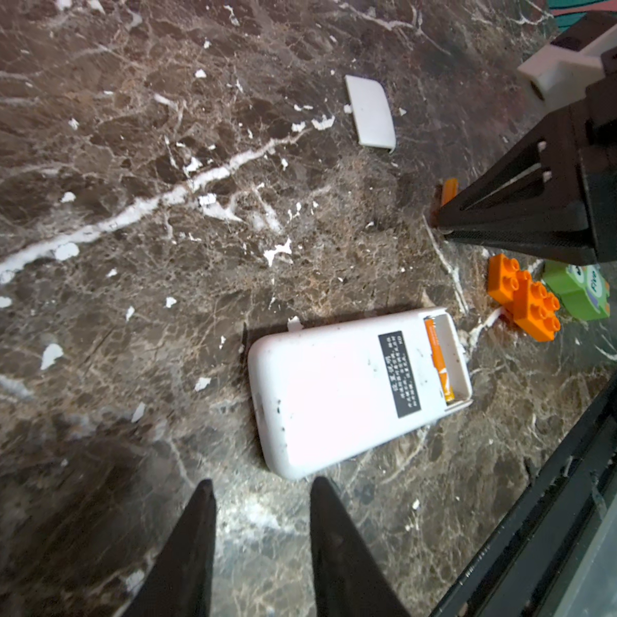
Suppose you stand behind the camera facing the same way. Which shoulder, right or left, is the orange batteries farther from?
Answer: Left
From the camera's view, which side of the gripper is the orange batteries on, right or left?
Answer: Right
